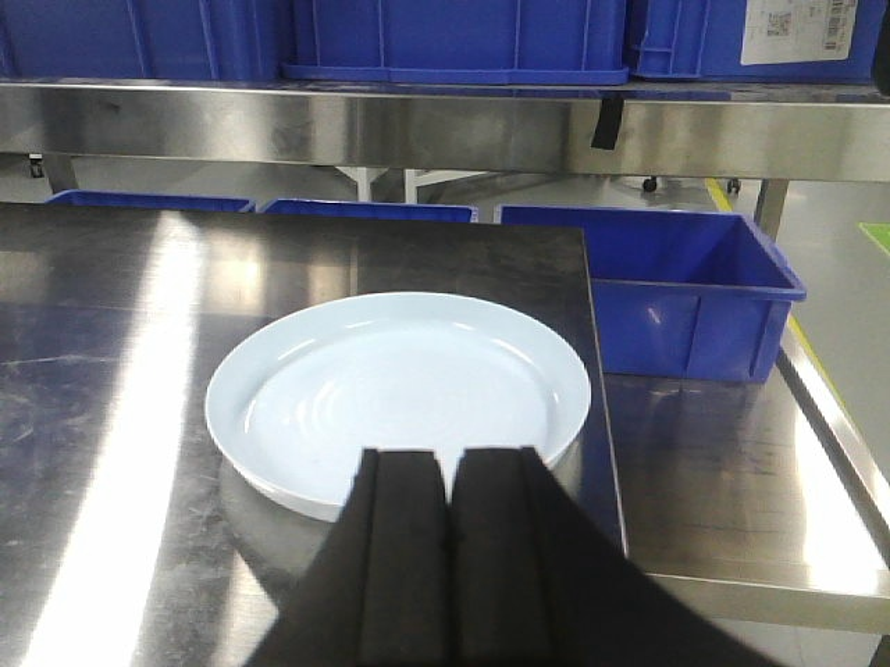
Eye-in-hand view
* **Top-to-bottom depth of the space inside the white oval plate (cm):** 1.8
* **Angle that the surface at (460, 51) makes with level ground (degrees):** 87
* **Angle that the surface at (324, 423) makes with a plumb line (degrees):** 89
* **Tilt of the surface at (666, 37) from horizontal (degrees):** 83
